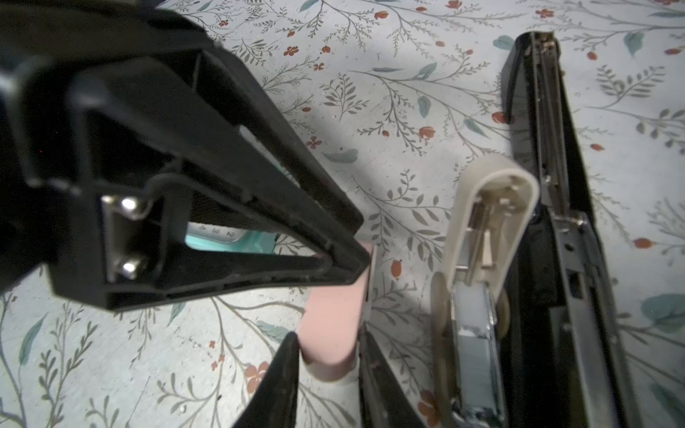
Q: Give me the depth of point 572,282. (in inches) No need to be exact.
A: Its depth is about 4 in.
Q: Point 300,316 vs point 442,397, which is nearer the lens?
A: That would be point 442,397.
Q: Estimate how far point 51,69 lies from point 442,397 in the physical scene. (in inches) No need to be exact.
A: Roughly 6 in.
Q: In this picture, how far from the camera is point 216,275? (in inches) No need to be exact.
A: Depth: 3 in.
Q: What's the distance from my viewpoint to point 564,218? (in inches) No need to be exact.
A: Maybe 4 in.
